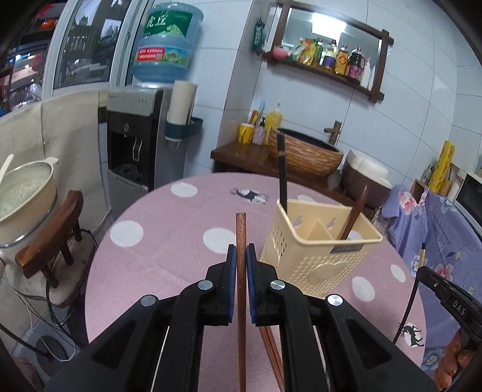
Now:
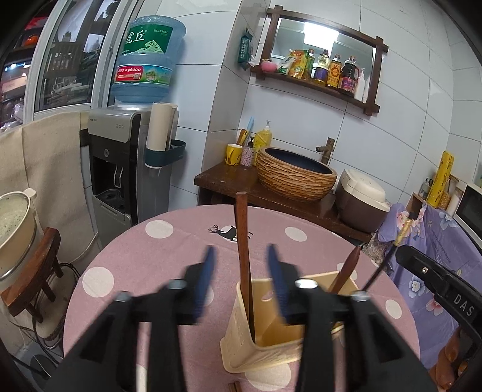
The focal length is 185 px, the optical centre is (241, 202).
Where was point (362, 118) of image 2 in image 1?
[367, 104]
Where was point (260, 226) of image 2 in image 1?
[275, 192]
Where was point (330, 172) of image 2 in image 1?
[337, 151]
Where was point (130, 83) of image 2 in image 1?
[151, 63]
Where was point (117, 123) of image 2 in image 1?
[140, 98]
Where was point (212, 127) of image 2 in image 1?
[228, 106]
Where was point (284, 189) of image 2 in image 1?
[295, 163]
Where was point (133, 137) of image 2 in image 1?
[155, 111]
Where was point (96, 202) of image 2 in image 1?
[111, 177]
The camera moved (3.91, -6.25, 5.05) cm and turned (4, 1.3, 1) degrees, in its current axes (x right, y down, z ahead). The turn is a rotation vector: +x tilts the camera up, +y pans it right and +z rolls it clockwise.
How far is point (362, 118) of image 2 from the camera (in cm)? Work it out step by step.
Match in image 1: (367, 104)
Lens distortion: too large to triangulate
Estimated depth ~ 82.9 cm
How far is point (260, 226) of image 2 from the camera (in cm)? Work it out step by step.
Match in image 1: (275, 192)
Lens distortion: small
With the camera's turn undone = (275, 192) rotated by (-4, -1.3, -1) degrees = (271, 204)
Shift in y = 204 - 226 = -22 px
Pixels from centre = 204 - 202 = 2 px
Depth = (focal length * move down - pixels from centre * move ahead) / shift = (185 * (-6.25) - 2 * 5.05) / (-22) = (-1156.25 - 10.1) / (-22) = -1166.35 / (-22) = 53.0 cm
